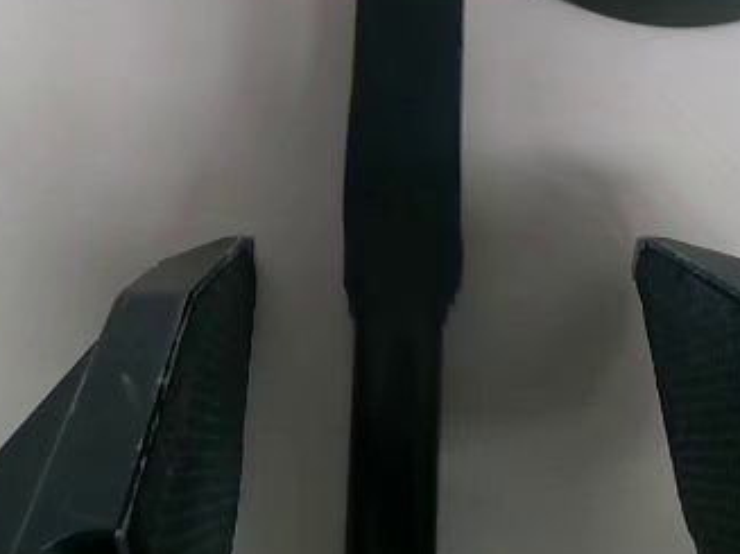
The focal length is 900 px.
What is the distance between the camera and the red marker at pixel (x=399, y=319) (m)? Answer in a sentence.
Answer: The red marker at pixel (x=399, y=319) lies at roughly 0.092 m from the camera.
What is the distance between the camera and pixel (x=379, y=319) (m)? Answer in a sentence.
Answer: Pixel (x=379, y=319) lies at roughly 0.092 m from the camera.
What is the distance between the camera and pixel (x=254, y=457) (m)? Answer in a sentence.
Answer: Pixel (x=254, y=457) lies at roughly 0.098 m from the camera.
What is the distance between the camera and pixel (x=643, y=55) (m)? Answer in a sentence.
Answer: Pixel (x=643, y=55) lies at roughly 0.110 m from the camera.
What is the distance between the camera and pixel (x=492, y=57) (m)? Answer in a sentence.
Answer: Pixel (x=492, y=57) lies at roughly 0.109 m from the camera.
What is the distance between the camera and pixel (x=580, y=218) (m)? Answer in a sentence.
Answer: Pixel (x=580, y=218) lies at roughly 0.106 m from the camera.
